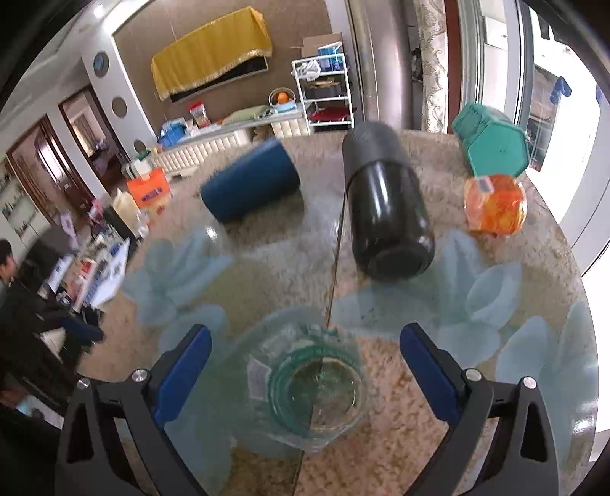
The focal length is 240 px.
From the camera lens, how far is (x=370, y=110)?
1.275 meters

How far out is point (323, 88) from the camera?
116.8cm

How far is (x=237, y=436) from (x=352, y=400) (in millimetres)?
96

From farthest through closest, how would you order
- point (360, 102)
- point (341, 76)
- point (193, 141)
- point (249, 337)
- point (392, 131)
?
point (193, 141) > point (360, 102) > point (341, 76) > point (392, 131) > point (249, 337)

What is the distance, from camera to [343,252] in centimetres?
22.8

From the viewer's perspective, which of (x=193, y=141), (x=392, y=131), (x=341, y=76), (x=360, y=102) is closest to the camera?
(x=392, y=131)

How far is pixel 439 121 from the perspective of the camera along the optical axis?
1.056 metres

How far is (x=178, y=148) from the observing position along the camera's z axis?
6.032 ft

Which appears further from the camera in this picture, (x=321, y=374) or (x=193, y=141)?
(x=193, y=141)

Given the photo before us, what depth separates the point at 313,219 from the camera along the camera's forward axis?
26.4 cm

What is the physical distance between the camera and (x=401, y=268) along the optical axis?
0.169 m

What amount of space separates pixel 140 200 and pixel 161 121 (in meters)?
1.904

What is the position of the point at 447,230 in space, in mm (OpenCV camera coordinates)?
(150, -31, 219)

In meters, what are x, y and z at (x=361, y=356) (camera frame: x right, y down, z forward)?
(0.042, 0.075, 0.165)

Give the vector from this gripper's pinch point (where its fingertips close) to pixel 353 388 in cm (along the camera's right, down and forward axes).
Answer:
(3.3, 5.9, 2.3)

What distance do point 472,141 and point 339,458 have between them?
1.165 feet

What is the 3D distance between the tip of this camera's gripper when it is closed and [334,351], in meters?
0.059

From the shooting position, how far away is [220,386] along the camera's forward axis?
17.0cm

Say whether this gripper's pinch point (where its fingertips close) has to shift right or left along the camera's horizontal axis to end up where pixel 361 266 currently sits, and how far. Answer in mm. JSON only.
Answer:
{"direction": "right", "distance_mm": 40}

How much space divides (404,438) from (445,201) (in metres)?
0.253

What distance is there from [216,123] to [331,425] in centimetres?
229.2

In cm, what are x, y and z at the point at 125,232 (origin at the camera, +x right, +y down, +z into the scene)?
(-84.3, -12.6, 83.7)

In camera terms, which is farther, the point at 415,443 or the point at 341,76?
the point at 341,76

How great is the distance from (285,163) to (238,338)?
0.636ft

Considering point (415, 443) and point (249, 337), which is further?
point (249, 337)

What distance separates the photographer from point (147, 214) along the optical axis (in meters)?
0.806

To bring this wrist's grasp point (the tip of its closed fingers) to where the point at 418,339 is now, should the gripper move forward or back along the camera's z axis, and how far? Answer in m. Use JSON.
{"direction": "back", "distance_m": 0.037}
